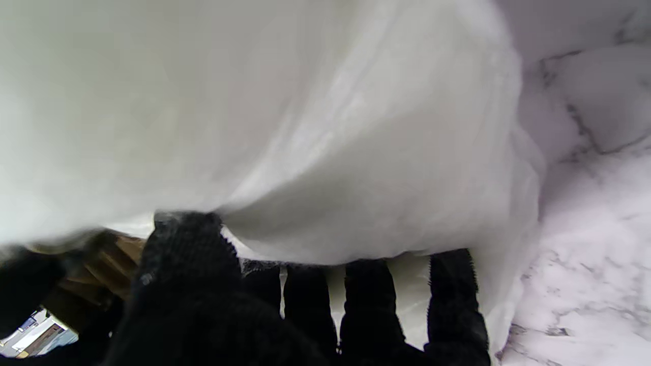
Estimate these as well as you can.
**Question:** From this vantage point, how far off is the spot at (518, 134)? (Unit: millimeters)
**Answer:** 110 millimeters.

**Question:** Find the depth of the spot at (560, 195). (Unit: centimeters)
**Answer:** 12.3 centimeters.

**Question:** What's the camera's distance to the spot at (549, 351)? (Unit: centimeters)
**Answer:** 18.5 centimeters.

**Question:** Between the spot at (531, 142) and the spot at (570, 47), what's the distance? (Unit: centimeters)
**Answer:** 3.6 centimeters.

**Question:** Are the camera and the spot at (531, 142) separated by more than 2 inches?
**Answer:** Yes.

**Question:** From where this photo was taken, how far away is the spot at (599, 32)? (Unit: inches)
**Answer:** 3.4 inches.

